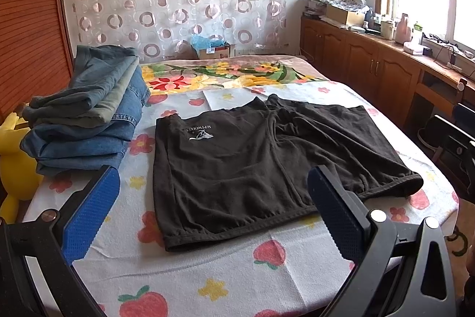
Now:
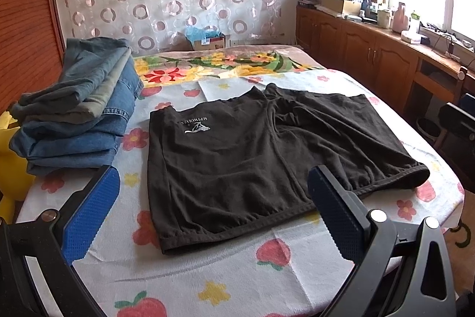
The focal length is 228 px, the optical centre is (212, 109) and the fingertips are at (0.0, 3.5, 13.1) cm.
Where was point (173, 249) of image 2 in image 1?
[176, 247]
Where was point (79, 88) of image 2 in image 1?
[91, 95]
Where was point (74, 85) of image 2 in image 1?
[86, 91]
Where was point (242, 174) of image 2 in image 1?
[243, 179]
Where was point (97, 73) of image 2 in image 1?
[107, 80]
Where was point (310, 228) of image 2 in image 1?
[305, 231]
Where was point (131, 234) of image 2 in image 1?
[136, 232]
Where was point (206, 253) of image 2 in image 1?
[207, 251]
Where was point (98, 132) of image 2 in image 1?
[107, 136]
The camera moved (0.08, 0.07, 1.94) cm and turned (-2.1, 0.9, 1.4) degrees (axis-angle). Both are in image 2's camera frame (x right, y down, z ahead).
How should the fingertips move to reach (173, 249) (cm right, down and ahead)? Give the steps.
In image 1: (176, 247)
Lens distortion: significant, but it mostly cancels in the depth
Without the rotation = (176, 247) rotated by (2.1, -0.9, -1.4) degrees = (176, 237)
Parallax in y = 237 - 249 = -12 px
Pixels from centre = 237 - 109 = 128 px
Depth = (focal length * move down - pixels from centre * move ahead) / parallax = (228 * 0.07 - 128 * 1.94) / (-12) = (15.96 - 248.32) / (-12) = -232.36 / (-12) = 19.4 cm
Right of the camera ≈ -3.9 cm
Down from the camera ≈ 14.1 cm
From the fingertips = (right, down, depth) - fingertips = (-3.9, 14.1, 19.4) - (0.0, 3.5, 13.1) = (-3.9, 10.6, 6.3) cm
Between the fingers? no
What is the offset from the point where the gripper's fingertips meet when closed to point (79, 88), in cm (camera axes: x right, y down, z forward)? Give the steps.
In image 1: (91, 95)
Lens distortion: too large to triangulate
Depth by eye ≈ 25.1 cm
Right of the camera ≈ -16.7 cm
Down from the camera ≈ -2.6 cm
From the fingertips = (right, down, depth) - fingertips = (-16.7, -2.6, 25.1) - (0.0, 3.5, 13.1) = (-16.7, -6.1, 12.0) cm
Between the fingers? no
